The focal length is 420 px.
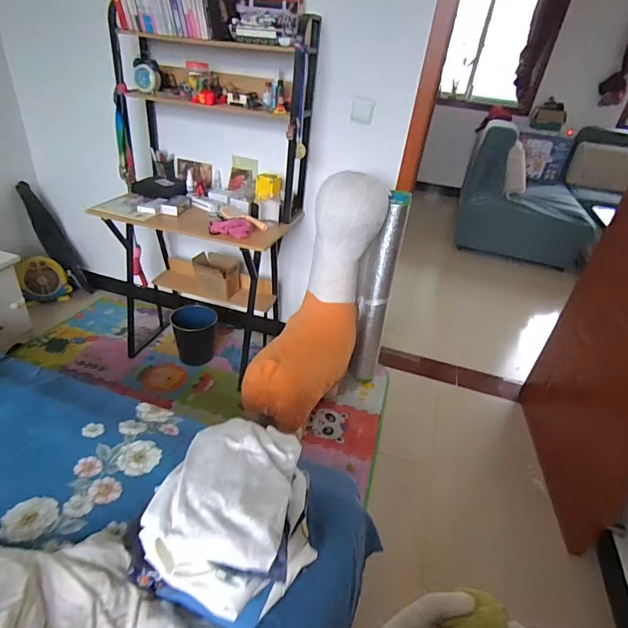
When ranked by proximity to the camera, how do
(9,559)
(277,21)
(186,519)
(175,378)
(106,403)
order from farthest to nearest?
(175,378), (277,21), (106,403), (9,559), (186,519)

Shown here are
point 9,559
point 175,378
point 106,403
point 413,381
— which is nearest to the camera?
point 9,559

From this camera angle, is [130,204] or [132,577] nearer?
[132,577]

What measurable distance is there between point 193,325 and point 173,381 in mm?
276

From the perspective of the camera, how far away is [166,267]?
2139 millimetres

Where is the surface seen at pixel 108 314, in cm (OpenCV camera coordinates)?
(-106.0, 0.3, 213.6)

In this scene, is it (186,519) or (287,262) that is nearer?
(186,519)

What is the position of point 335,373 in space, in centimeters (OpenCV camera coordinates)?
(8.9, 25.4, 176.8)

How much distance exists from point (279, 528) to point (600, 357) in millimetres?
1434

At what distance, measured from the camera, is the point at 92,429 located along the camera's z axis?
42.30 inches

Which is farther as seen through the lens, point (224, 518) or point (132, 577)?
point (132, 577)

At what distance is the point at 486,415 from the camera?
2011 millimetres

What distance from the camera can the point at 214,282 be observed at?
2.044 metres

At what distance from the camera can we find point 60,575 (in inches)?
28.65

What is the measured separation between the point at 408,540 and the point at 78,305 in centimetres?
206.7

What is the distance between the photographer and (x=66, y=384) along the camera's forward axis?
125.6 centimetres

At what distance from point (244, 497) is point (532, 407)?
1.636 meters

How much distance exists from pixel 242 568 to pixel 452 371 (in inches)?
68.79

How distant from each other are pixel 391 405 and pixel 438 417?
0.744ft

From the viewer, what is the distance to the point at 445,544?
134.9cm

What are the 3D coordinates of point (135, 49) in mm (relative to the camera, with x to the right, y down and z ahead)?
(-684, -1009, 1648)

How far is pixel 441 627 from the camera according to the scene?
367 millimetres

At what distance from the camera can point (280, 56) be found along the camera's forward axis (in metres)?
1.558
